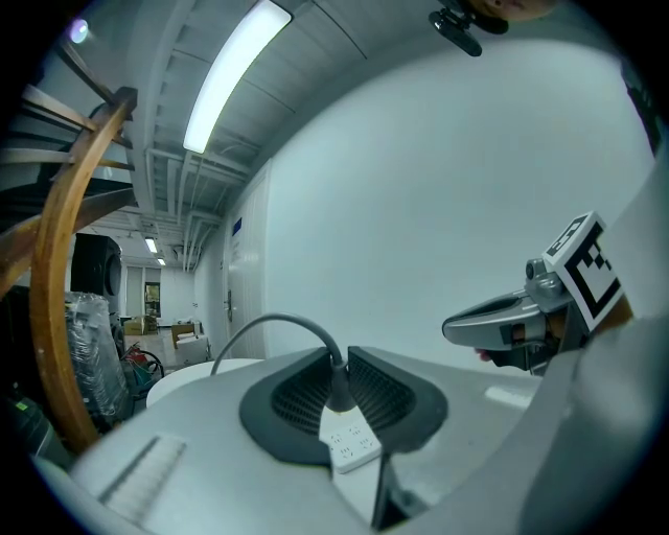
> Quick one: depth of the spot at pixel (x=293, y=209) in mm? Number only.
769
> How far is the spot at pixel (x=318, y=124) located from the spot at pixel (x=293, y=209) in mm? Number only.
530
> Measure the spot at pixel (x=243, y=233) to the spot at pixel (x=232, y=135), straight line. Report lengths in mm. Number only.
937
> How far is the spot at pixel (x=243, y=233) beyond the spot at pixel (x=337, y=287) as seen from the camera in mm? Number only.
674
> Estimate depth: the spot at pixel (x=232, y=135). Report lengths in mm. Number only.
1017
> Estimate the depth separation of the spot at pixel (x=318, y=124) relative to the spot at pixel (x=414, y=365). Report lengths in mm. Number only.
647
